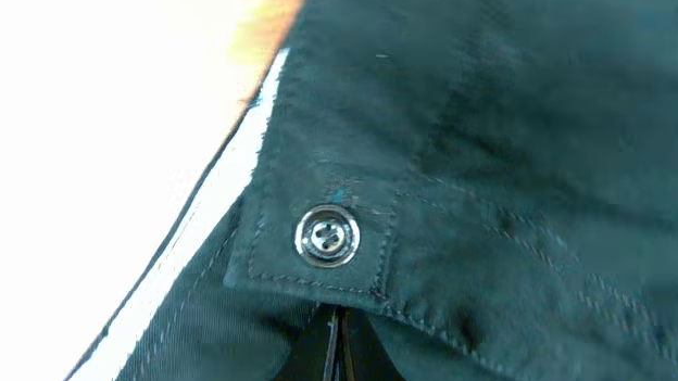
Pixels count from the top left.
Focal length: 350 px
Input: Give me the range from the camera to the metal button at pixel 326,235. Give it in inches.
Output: Depth: 3.7 in.
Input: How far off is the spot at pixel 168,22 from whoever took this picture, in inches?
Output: It's about 3.5 in away.
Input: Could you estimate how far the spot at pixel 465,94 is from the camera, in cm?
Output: Looks like 11.0 cm.
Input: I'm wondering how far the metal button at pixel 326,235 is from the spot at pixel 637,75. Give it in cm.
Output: Looks like 11.5 cm.
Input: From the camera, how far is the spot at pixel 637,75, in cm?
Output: Looks like 11.5 cm.
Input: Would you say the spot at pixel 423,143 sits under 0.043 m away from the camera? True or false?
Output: False
